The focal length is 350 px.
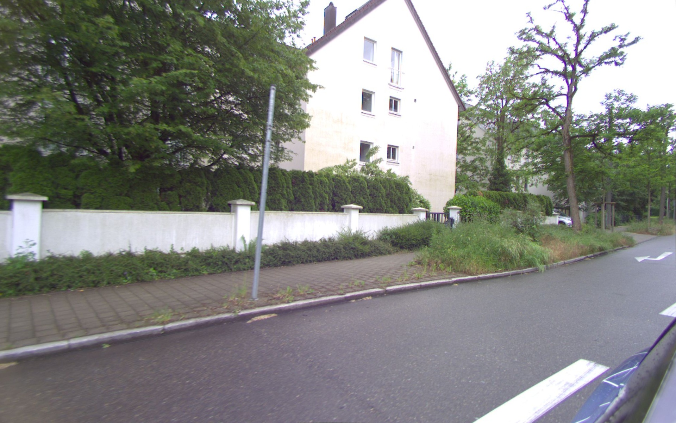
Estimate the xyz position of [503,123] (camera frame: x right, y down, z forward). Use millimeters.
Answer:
(13113, -6241, 26919)

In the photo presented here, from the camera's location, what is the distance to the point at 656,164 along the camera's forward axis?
2958 cm

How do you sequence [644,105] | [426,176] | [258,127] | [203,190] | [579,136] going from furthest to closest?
[426,176]
[579,136]
[644,105]
[258,127]
[203,190]

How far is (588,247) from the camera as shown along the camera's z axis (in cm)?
1183

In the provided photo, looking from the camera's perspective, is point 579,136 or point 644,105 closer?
point 644,105

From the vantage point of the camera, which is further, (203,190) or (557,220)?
(557,220)

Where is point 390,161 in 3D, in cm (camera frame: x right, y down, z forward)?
(321, -249, 1971)

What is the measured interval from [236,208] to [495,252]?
650 cm

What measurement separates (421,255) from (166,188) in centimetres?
628

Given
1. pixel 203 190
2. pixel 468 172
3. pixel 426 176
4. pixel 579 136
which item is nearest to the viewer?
pixel 203 190

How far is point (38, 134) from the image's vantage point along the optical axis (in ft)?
19.3

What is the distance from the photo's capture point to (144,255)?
278 inches

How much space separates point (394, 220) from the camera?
12762mm

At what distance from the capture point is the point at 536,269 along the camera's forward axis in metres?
9.02

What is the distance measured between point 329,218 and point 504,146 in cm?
2232

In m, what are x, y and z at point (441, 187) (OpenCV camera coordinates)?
(6.90, -1.23, 22.29)

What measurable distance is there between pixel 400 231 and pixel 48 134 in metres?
9.43

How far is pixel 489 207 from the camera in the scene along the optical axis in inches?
652

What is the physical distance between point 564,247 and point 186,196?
1073 centimetres

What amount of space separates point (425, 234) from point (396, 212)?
1.38 meters

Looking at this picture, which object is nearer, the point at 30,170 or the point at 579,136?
the point at 30,170

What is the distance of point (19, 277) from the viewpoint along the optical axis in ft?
17.3

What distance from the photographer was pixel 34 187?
20.2 feet
